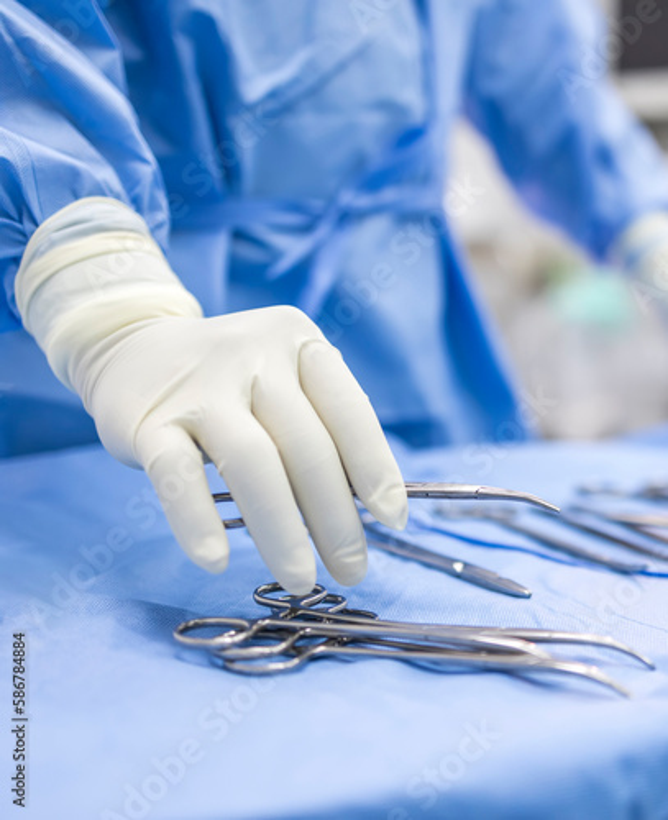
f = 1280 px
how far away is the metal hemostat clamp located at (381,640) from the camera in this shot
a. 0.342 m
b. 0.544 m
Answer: b. 0.544 m
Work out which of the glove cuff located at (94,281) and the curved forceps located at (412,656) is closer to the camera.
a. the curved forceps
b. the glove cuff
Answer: a. the curved forceps
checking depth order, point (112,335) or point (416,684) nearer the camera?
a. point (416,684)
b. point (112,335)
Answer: a. point (416,684)
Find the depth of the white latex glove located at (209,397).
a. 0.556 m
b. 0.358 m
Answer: a. 0.556 m
